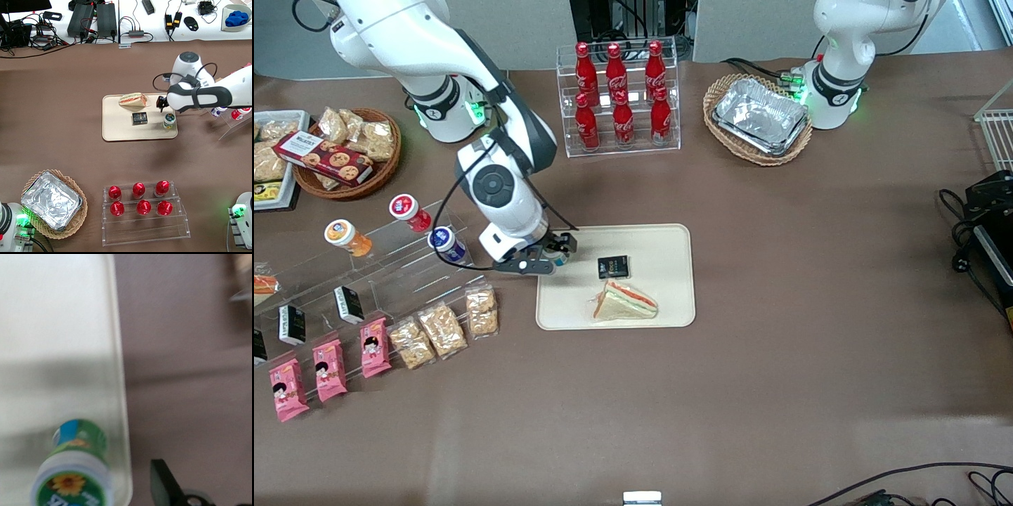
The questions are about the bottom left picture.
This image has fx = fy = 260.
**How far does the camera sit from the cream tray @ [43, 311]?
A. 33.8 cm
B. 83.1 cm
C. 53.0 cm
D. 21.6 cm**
D

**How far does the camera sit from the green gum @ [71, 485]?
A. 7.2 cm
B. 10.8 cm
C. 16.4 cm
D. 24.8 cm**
C

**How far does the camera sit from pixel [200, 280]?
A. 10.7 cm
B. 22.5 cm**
B

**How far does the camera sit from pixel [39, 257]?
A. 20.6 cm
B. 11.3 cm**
A

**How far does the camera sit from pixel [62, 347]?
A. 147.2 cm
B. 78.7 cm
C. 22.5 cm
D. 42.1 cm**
C

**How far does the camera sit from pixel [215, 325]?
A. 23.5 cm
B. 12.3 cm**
A

